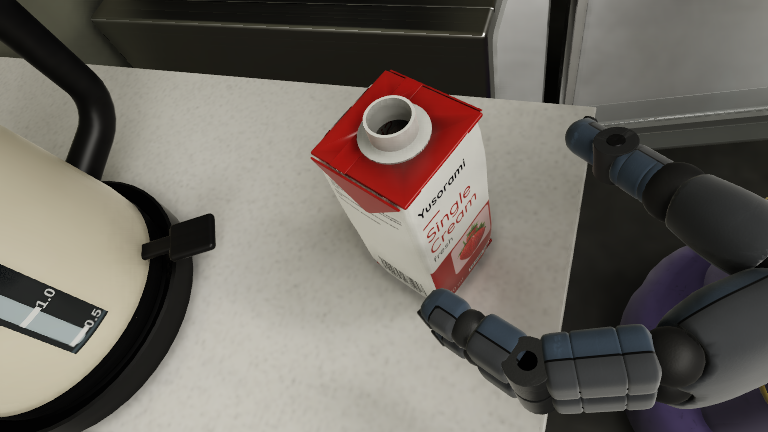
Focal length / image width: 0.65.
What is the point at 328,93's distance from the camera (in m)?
0.401

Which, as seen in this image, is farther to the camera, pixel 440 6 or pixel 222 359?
pixel 440 6

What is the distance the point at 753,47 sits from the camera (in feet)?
3.466

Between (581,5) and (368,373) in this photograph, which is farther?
(581,5)

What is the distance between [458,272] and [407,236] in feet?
0.247

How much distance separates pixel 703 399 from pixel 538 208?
0.537 ft

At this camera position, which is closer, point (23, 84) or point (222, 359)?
point (222, 359)

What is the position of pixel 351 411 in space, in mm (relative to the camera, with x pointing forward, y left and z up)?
(280, 18, -109)

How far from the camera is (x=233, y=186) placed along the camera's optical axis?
1.238ft

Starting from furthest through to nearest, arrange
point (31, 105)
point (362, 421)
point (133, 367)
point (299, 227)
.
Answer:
point (31, 105) → point (299, 227) → point (133, 367) → point (362, 421)

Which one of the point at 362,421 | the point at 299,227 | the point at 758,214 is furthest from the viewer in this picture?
the point at 299,227

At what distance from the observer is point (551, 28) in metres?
1.593

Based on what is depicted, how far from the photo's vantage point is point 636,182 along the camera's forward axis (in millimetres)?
193

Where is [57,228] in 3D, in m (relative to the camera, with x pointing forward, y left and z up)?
(0.260, 0.170, -0.006)

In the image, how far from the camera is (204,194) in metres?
0.380

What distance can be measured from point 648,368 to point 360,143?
132 mm

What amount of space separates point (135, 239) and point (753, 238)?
12.31 inches

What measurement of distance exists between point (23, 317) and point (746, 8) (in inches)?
48.40

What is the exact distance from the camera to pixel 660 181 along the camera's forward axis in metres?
0.184

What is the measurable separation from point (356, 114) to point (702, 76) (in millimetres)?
1202

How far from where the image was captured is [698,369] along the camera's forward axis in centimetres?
14.6

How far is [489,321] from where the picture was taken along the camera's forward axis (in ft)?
0.565

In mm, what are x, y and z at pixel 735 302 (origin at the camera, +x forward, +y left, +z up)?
(149, -104, -26)
